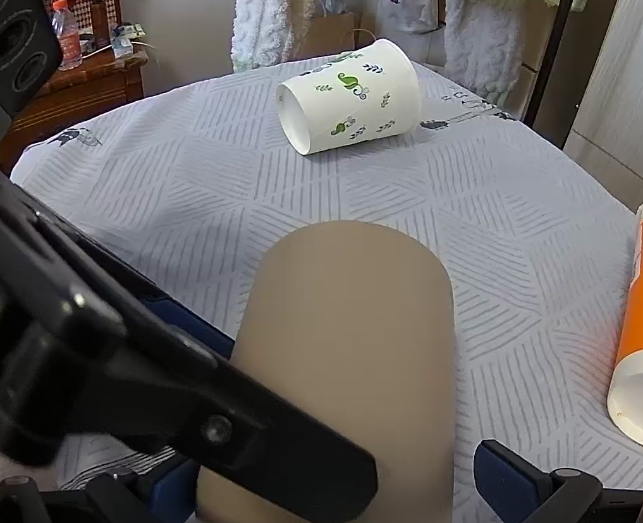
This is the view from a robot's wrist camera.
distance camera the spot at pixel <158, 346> The spot at pixel <158, 346> sits about 0.065 m away.
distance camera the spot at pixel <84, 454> The spot at pixel <84, 454> sits about 0.162 m away.
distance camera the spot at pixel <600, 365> The spot at pixel <600, 365> sits about 0.208 m away.
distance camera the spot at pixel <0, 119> The spot at pixel <0, 119> sits about 0.127 m away.
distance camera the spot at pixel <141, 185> The spot at pixel <141, 185> sits about 0.289 m away.
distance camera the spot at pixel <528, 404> The spot at pixel <528, 404> sits about 0.190 m away.
